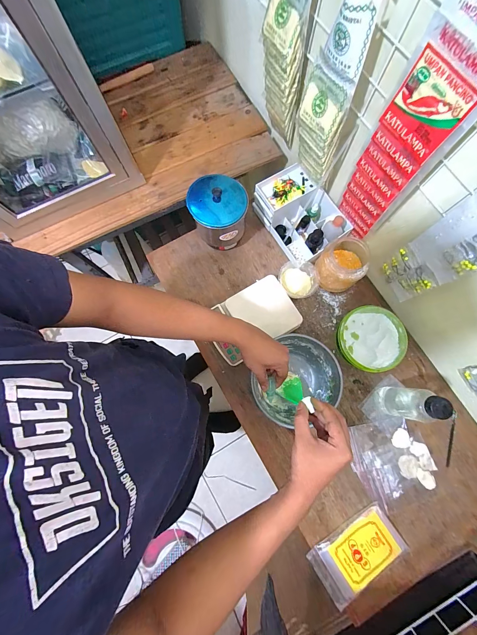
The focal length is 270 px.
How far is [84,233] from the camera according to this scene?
26.47 inches

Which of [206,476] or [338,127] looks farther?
[206,476]

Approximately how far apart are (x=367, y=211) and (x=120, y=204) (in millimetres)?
587

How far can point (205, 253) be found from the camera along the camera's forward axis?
745 millimetres

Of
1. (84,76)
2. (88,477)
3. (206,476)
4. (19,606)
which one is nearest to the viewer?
(19,606)

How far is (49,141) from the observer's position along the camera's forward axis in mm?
597

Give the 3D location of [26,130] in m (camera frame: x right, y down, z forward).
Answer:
(-0.453, -0.400, 0.573)

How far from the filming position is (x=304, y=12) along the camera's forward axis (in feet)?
1.460

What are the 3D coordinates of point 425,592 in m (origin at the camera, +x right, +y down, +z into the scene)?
(0.428, 0.631, 0.614)

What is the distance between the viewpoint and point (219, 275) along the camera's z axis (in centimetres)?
73.6

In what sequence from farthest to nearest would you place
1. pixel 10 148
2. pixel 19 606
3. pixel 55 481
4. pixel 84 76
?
pixel 10 148 → pixel 84 76 → pixel 55 481 → pixel 19 606

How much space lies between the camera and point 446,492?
0.610 m

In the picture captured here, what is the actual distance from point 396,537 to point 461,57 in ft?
2.730

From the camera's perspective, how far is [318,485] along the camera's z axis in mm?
365

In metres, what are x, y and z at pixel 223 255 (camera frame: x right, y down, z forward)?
(-0.042, -0.173, 0.745)

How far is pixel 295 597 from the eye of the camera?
2.410 feet

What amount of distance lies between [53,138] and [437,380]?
1070 millimetres

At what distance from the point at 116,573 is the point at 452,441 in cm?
73.8

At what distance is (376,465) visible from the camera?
62.0cm

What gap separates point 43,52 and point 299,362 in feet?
2.495

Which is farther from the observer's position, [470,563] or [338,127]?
[470,563]

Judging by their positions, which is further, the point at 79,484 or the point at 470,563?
the point at 470,563

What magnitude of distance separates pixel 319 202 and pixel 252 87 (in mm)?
527
